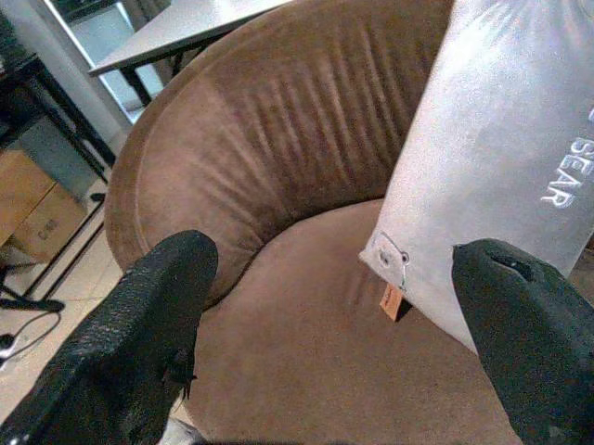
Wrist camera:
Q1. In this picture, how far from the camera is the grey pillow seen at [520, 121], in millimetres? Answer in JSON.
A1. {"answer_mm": 349}

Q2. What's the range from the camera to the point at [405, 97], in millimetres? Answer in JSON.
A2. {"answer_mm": 645}

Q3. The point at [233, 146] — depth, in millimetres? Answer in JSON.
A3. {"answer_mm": 691}

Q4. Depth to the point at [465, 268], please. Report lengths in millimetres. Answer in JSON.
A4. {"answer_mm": 95}

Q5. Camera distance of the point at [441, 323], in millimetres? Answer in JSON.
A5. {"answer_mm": 478}

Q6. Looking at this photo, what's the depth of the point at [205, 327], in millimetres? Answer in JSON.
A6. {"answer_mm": 668}

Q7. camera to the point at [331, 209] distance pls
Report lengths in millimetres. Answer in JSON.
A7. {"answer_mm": 789}

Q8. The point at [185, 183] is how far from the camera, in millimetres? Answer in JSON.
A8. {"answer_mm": 645}

